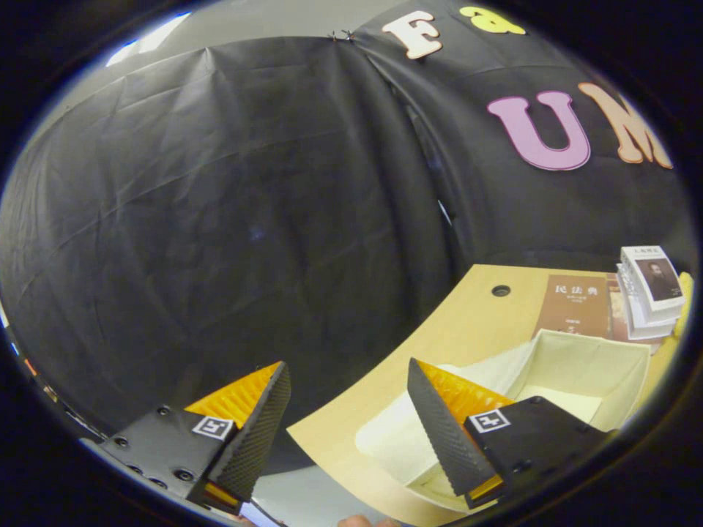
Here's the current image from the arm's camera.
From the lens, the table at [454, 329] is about 20 inches away.
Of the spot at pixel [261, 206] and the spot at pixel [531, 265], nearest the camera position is the spot at pixel [261, 206].
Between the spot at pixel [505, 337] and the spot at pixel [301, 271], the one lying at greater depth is the spot at pixel [301, 271].
